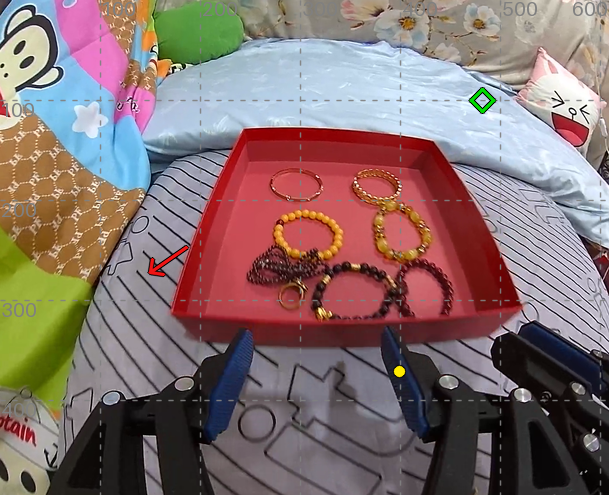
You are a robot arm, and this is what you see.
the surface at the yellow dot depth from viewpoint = 87 millimetres
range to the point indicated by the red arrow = 220 millimetres
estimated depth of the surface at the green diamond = 564 millimetres
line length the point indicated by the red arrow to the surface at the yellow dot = 226 millimetres
